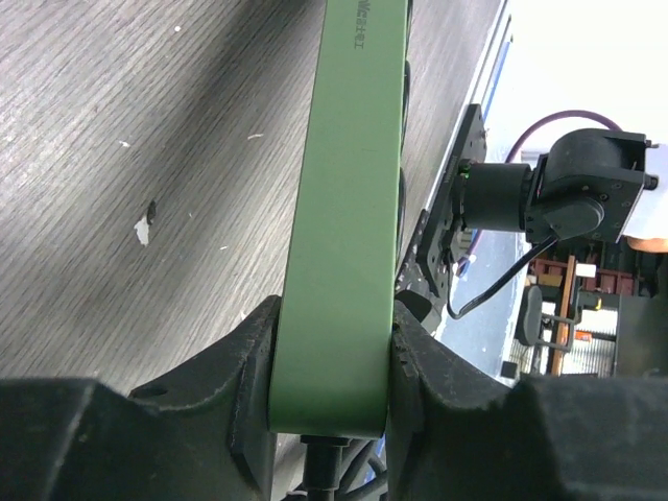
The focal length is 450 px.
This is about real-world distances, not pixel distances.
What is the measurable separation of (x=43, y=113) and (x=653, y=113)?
73.9 centimetres

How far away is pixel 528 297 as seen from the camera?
236.2cm

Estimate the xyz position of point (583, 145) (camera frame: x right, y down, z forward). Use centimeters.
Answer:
(19.9, -8.3, 35.6)

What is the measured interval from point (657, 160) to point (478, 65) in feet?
0.69

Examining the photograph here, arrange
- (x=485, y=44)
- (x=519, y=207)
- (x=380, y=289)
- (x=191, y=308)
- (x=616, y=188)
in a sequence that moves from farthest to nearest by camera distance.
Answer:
(x=485, y=44), (x=519, y=207), (x=616, y=188), (x=191, y=308), (x=380, y=289)

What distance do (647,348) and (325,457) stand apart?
4279 mm

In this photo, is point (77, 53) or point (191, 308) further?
point (191, 308)

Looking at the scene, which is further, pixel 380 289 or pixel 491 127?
pixel 491 127

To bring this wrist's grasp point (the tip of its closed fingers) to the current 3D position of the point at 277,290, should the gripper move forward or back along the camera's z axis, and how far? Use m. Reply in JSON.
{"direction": "forward", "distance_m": 0.064}

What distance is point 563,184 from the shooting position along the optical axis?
0.35 m

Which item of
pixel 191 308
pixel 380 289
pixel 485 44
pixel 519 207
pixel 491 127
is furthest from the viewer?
pixel 491 127

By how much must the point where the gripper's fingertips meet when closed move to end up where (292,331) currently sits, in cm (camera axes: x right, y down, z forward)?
(-0.8, 0.1, -3.9)

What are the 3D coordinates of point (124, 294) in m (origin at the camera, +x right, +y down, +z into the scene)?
(-0.067, 0.014, 0.144)

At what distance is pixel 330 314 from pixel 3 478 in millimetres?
84

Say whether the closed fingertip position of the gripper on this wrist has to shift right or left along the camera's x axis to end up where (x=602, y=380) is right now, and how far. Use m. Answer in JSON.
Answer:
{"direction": "right", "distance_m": 0.022}

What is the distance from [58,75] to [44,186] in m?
0.03

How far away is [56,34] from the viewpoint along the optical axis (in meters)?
0.12

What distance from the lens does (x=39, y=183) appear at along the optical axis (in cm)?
11.8

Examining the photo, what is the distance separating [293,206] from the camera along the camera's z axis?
217 millimetres

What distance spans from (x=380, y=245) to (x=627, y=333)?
425.9 centimetres

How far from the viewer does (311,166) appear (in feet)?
0.42

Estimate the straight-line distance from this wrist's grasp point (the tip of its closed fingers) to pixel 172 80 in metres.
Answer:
0.09

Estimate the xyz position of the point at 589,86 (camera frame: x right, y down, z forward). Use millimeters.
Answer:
(356, -229, 623)

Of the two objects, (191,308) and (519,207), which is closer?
(191,308)

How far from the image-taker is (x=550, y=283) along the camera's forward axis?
3369mm

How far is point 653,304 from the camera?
3636mm

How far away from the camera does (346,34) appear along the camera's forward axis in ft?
0.48
